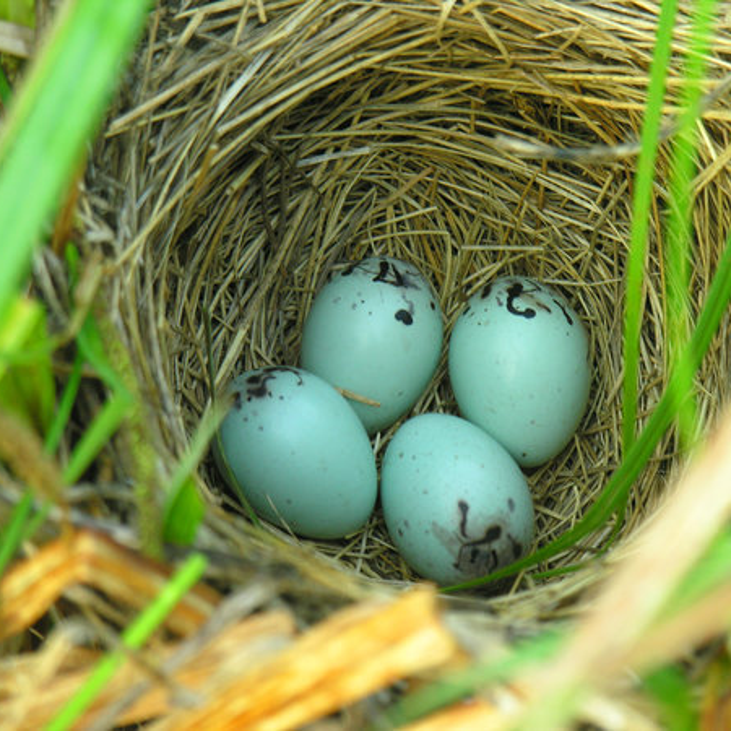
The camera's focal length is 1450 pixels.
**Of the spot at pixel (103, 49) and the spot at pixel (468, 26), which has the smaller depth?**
the spot at pixel (103, 49)

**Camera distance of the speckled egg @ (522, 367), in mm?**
182 mm

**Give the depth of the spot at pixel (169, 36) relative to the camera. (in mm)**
161 mm

